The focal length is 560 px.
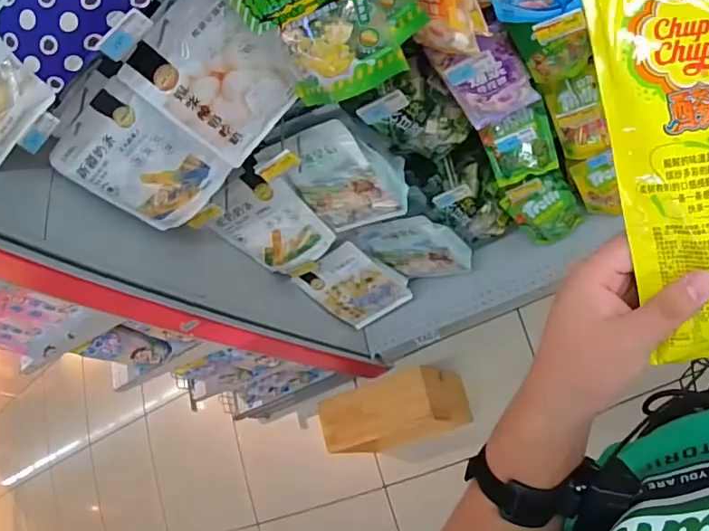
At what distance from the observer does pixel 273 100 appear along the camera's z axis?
2.867 feet

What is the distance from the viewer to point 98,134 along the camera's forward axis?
2.762ft

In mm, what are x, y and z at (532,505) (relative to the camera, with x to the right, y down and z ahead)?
(110, 159, 329)

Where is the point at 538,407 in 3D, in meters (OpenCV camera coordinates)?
(0.105, 0.083, 0.302)

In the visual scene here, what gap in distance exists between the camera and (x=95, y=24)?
0.602 m

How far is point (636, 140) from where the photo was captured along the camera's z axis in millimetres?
248

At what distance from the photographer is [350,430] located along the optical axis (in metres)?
1.449

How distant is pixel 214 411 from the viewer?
2.082m

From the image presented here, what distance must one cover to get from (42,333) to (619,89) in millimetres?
1207

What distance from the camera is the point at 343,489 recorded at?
1731 millimetres

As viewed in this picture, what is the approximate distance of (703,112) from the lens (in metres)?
0.226

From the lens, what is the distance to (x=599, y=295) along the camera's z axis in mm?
280

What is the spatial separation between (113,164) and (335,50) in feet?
1.420

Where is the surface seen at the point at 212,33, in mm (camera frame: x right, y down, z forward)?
(-233, -337, 767)
